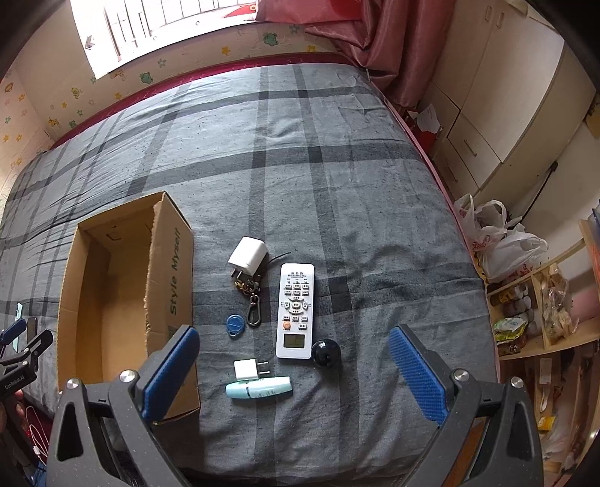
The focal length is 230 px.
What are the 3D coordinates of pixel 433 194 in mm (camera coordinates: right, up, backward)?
(269, 127, -383)

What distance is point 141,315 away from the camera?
1.049ft

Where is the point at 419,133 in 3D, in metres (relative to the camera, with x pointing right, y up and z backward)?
(0.692, 0.711, -1.024)

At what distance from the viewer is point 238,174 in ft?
1.413

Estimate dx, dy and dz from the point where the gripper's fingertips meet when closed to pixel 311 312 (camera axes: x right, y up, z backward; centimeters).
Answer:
(1.9, -3.6, -17.6)

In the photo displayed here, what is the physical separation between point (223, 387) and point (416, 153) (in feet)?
1.947

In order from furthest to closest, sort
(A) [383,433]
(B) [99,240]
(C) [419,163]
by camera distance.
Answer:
1. (C) [419,163]
2. (B) [99,240]
3. (A) [383,433]

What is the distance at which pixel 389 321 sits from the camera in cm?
29.9

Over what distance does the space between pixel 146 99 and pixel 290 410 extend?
112.4cm

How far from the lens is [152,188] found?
43.2cm

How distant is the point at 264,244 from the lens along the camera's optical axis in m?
0.346

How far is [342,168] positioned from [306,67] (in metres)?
0.550

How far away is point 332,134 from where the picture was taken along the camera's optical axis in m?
0.474

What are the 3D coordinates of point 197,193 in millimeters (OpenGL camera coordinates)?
(-198, 133, -419)

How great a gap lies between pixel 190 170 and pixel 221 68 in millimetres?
808

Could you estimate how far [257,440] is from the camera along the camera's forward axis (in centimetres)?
23.8

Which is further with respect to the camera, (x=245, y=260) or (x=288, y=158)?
(x=288, y=158)

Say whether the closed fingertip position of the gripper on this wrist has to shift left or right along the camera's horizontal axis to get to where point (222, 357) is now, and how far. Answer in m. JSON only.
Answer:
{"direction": "left", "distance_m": 0.104}

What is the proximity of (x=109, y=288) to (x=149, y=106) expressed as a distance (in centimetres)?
70.1

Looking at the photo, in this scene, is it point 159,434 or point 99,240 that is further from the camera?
point 99,240

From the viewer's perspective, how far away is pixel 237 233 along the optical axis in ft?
1.234

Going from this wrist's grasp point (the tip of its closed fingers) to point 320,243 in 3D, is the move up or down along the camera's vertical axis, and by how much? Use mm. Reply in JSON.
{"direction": "up", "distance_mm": 61}

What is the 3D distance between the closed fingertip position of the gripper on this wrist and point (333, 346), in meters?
0.162

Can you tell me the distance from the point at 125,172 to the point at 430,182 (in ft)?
2.463

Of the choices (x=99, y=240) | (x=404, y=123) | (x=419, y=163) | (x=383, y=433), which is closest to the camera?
(x=383, y=433)

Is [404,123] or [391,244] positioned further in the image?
[404,123]

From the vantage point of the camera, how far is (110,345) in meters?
0.295
